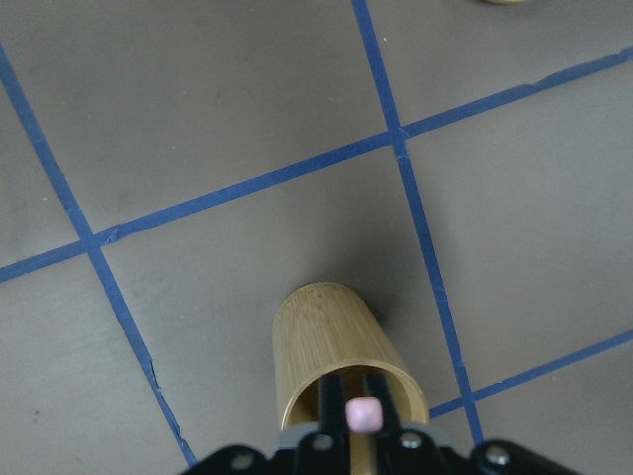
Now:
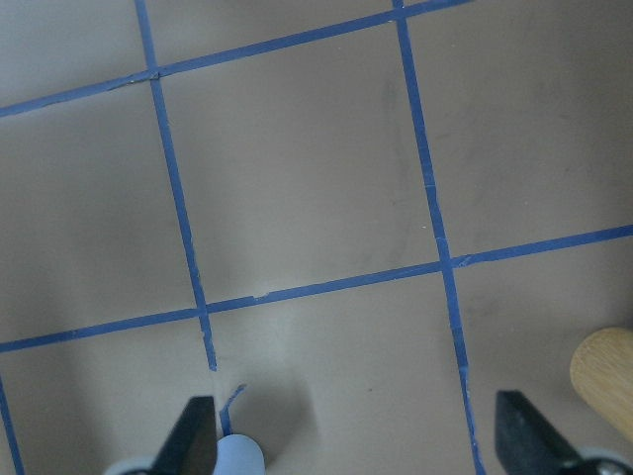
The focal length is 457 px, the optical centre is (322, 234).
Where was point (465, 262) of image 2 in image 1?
[114, 236]
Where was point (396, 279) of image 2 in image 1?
[27, 273]
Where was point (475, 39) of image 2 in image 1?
out of view
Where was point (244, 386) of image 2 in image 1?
out of view
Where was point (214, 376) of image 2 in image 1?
out of view
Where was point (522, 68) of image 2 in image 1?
out of view
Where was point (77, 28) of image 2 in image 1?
out of view
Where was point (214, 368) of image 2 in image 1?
out of view
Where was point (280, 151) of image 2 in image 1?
out of view
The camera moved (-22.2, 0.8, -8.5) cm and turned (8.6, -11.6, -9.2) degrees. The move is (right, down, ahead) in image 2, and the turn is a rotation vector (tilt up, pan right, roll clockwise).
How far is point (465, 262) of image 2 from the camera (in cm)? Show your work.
Match in image 1: (114, 236)
Lens distortion: small
Corrected for the turn = (114, 236) rotated by (-8.6, 11.6, 9.2) degrees = (213, 278)
Parallax in x = 213 - 465 = -252 px
Pixels from centre = 213 - 322 = -109 px
Depth = (focal length * move right - pixels from centre * move ahead) / parallax = (457 * (-22.2) - (-109) * (-8.5)) / (-252) = (-10145.4 - 926.5) / (-252) = -11071.9 / (-252) = 43.9 cm
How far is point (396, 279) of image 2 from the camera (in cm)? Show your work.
Match in image 1: (27, 273)
Lens distortion: small
Corrected for the turn = (27, 273) rotated by (-8.6, 11.6, 9.2) degrees = (133, 299)
Parallax in x = 133 - 396 = -263 px
Pixels from centre = 133 - 322 = -189 px
Depth = (focal length * move right - pixels from centre * move ahead) / parallax = (457 * (-22.2) - (-189) * (-8.5)) / (-263) = (-10145.4 - 1606.5) / (-263) = -11751.9 / (-263) = 44.7 cm
